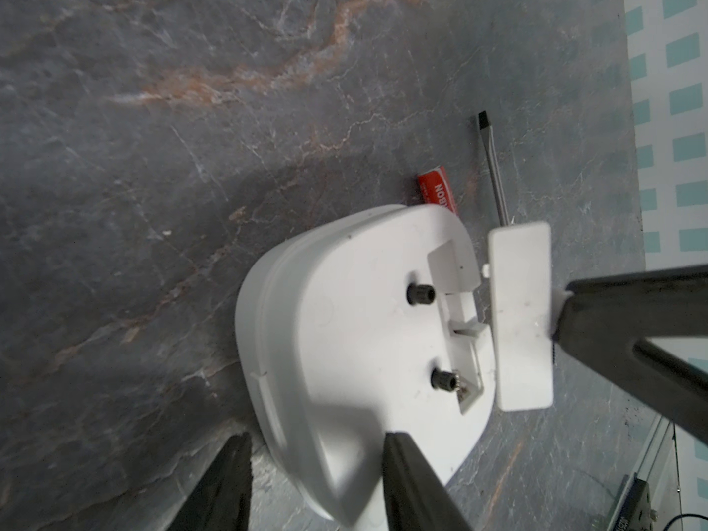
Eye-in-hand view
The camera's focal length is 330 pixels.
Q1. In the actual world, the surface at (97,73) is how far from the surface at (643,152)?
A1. The surface at (97,73) and the surface at (643,152) are 67.9 cm apart.

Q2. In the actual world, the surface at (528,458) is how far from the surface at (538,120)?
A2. The surface at (528,458) and the surface at (538,120) are 23.4 cm apart.

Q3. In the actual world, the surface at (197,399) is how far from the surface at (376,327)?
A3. The surface at (197,399) and the surface at (376,327) are 6.0 cm apart.

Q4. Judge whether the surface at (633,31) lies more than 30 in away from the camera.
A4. nope

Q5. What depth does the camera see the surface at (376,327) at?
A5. Relative to the camera, the surface at (376,327) sits at a depth of 9.9 cm.

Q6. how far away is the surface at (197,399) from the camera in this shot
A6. Relative to the camera, the surface at (197,399) sits at a depth of 9.9 cm.

